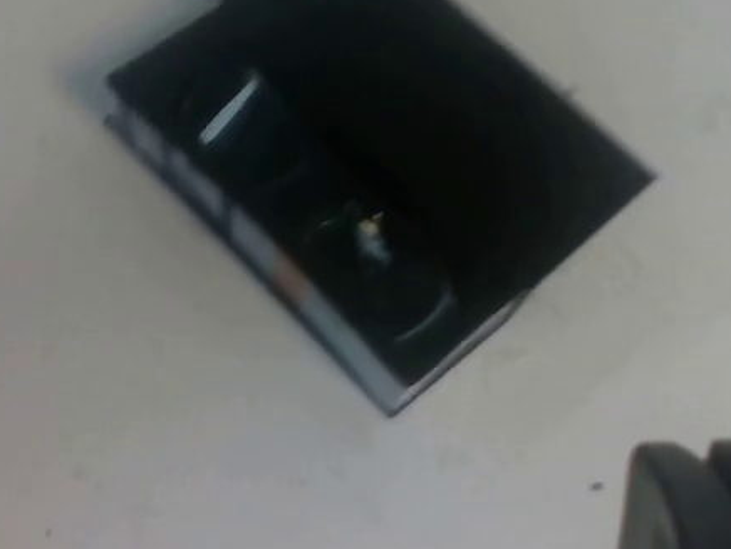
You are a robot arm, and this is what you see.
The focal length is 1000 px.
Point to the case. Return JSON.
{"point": [295, 294]}
